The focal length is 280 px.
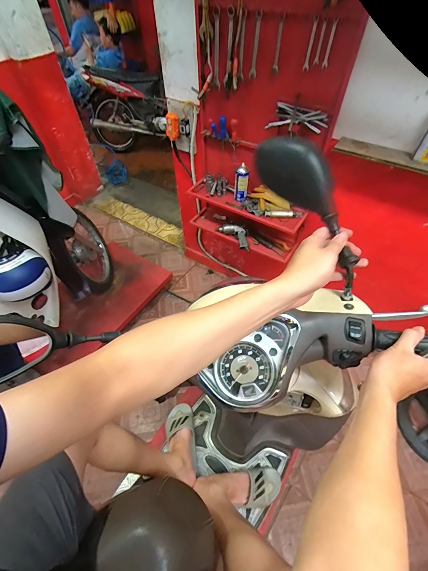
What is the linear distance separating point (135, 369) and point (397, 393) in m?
0.329

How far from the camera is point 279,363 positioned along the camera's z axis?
439mm

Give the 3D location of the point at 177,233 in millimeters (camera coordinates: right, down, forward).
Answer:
(-307, -438, 2342)

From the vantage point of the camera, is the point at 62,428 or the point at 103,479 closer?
the point at 62,428

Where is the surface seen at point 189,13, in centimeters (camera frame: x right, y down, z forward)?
(-9.6, -108.8, 111.5)

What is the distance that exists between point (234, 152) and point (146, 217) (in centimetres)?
143.2

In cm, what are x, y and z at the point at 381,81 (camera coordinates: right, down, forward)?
(53.9, -65.6, 89.6)

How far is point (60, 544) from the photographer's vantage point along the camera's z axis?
515mm

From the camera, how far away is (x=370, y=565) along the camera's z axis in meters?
0.219

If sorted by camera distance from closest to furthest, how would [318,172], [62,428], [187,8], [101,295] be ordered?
[62,428] < [318,172] < [187,8] < [101,295]

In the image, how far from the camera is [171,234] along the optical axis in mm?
2322

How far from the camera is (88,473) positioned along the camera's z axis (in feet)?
4.288

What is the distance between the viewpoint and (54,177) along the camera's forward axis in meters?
1.331

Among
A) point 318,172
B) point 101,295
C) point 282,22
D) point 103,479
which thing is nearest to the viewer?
point 318,172

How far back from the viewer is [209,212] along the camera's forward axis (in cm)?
165.7

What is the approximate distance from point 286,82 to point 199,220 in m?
0.787

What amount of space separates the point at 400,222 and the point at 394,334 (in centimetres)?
94.0

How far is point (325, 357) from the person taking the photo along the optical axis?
1.450ft

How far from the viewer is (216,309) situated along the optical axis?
359 millimetres

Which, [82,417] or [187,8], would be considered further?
[187,8]

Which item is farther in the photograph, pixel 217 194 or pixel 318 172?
pixel 217 194

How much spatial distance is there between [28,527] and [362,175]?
140.0 cm

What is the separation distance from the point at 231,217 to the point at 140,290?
0.765 metres
